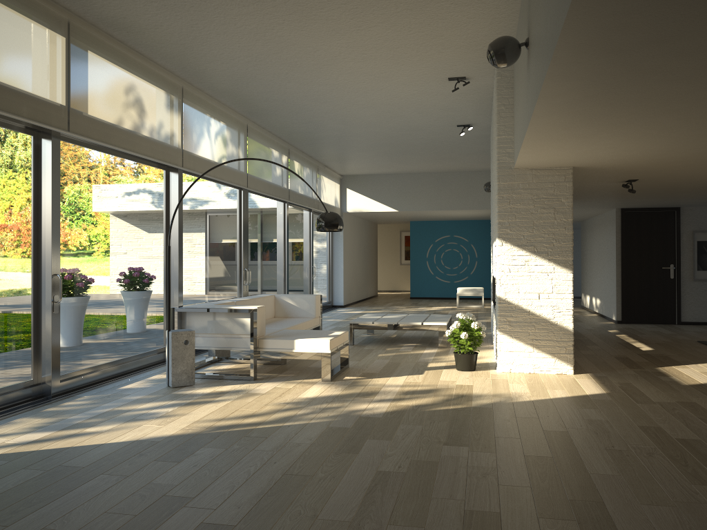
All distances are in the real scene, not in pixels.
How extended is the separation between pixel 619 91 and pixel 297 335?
361cm

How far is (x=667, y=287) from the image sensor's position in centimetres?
1021

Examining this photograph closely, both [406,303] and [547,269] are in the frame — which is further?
[406,303]

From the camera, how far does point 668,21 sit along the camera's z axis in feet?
7.42

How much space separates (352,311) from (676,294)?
241 inches

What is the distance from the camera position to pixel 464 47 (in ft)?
18.7

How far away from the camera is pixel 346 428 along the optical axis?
392 centimetres

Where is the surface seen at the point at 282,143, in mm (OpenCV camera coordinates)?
(-1153, -1846, 9976)

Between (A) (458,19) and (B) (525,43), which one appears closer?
(B) (525,43)

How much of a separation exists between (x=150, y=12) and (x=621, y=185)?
17.7ft

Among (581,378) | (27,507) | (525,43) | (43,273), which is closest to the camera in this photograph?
(27,507)

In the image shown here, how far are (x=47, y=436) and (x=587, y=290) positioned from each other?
1164 centimetres

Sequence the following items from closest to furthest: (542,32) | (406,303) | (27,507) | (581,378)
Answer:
(27,507) → (542,32) → (581,378) → (406,303)

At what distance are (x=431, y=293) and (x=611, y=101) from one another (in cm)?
1384

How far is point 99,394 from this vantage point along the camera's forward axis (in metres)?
4.94

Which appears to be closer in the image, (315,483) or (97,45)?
(315,483)

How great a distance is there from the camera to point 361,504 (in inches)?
106

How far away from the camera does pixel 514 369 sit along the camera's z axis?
19.2ft

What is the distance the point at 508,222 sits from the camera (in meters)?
5.86

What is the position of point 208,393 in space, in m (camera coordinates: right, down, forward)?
(-1.18, 1.11, 4.98)

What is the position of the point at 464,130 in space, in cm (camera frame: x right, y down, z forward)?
(168, -192, 926)

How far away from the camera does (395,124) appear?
887 centimetres

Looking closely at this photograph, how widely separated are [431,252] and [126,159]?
1208cm
